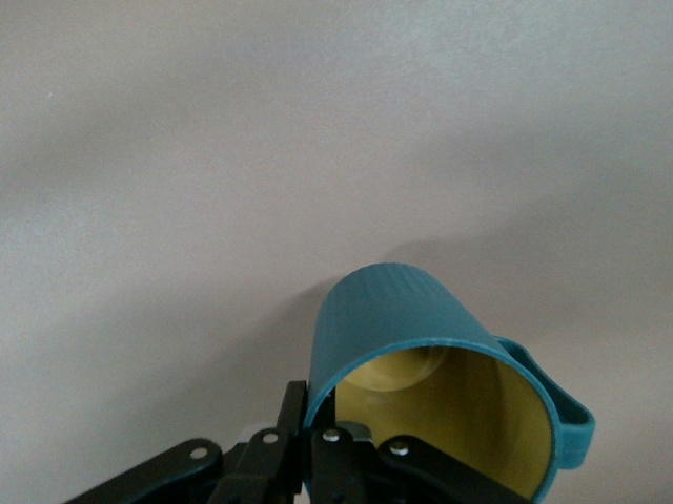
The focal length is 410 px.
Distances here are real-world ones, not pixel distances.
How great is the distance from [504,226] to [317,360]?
18.3cm

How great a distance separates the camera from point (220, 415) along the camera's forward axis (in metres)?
0.294

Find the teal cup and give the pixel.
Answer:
[421, 348]

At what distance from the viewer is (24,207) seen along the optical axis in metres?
0.257

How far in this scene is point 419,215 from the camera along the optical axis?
0.881ft

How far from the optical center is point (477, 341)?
0.122m

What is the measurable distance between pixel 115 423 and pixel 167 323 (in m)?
0.091

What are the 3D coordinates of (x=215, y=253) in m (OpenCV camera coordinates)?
(-0.082, 0.000, 0.267)

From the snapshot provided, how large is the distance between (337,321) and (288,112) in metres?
0.150

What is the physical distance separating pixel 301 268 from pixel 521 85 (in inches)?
7.16

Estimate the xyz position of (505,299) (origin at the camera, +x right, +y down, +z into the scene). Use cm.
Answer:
(11.7, 3.2, 28.5)

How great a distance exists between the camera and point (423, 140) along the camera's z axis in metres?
0.259

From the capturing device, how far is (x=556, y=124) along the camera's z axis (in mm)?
260

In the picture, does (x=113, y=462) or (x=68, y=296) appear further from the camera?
(x=113, y=462)

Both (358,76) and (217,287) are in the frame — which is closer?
(358,76)

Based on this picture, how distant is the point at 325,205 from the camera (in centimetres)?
26.2

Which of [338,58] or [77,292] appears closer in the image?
[338,58]

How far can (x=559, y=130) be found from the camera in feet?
0.855
